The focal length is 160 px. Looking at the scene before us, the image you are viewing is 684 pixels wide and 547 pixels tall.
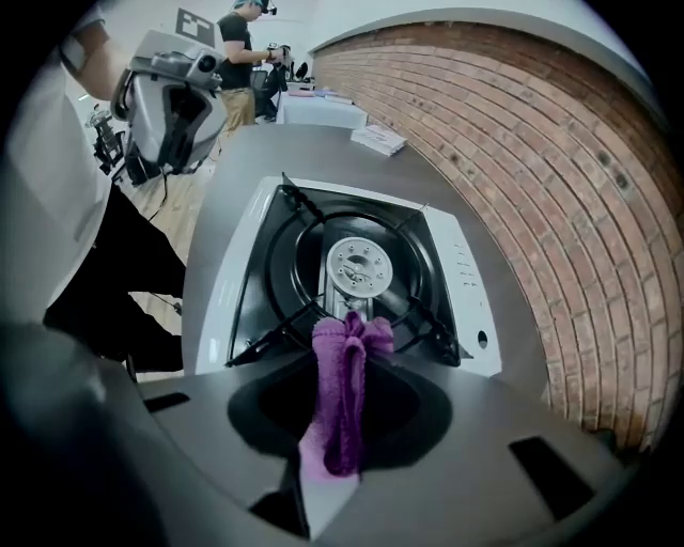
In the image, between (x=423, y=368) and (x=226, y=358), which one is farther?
(x=226, y=358)

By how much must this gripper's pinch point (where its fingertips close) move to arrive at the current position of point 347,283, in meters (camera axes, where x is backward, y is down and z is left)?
(-0.043, -0.041, -0.014)

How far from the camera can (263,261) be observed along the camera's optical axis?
0.14 metres

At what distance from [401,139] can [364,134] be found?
7.69 inches

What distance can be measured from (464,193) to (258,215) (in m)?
0.70

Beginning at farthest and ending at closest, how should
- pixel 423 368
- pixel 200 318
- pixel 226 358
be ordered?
pixel 200 318, pixel 226 358, pixel 423 368

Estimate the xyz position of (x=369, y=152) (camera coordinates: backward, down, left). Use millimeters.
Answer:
(-498, -428, -105)

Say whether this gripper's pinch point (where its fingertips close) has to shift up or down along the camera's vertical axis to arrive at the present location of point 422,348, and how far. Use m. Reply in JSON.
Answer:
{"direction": "down", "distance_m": 0.020}

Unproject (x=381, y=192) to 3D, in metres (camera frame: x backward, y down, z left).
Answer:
(-0.376, -0.198, -0.103)

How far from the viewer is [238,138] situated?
41.3 centimetres

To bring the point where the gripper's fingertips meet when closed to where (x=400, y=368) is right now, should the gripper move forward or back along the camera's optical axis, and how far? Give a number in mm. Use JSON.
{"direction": "back", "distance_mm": 33}

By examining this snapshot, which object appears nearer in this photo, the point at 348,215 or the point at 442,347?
the point at 442,347

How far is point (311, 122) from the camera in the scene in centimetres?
89.2

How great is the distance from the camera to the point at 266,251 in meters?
0.15

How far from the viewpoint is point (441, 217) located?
9.31 inches

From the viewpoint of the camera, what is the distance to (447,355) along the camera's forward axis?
13.3 cm

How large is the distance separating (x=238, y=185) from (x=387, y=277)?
36.2 centimetres

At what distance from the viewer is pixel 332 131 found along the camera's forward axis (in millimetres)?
547

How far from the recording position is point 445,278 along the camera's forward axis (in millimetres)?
175

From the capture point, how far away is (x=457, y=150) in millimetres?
462

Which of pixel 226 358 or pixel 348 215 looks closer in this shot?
pixel 226 358

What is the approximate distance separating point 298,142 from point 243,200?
1.092 ft

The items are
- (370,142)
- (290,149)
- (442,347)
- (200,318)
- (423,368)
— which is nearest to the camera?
(423,368)

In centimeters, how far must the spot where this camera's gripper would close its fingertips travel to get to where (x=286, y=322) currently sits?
4.0

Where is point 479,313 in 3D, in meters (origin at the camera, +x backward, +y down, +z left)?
(-0.163, 0.054, -0.177)

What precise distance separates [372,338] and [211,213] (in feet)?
1.12

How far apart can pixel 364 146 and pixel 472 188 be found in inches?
17.14
